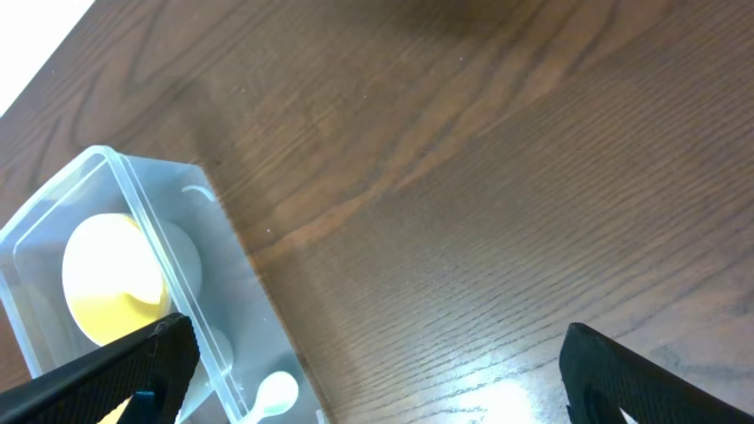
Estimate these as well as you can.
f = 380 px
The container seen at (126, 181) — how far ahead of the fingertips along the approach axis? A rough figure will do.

The container seen at (126, 181): 19 cm.

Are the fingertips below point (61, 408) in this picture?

No.

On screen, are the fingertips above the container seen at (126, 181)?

No.

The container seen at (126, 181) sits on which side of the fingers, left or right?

Left.

